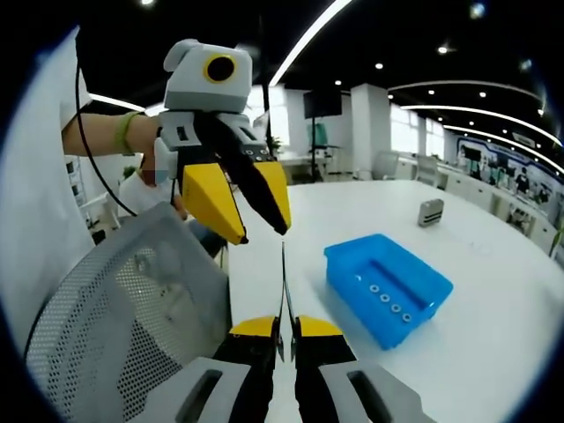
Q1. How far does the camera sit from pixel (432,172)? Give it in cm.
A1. 209

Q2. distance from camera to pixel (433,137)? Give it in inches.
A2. 161

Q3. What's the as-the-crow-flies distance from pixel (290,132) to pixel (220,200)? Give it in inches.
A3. 175

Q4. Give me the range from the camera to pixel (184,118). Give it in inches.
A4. 4

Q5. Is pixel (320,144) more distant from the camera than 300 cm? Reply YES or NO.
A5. NO

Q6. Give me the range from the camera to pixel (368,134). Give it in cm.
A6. 341

